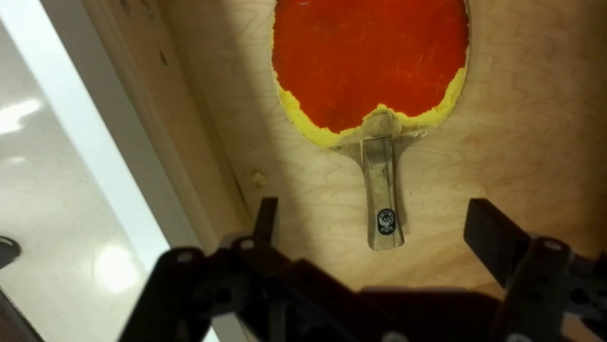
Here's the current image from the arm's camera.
Q: Is the handle at (386, 238)'s width bigger than 4.9 cm?
A: Nope.
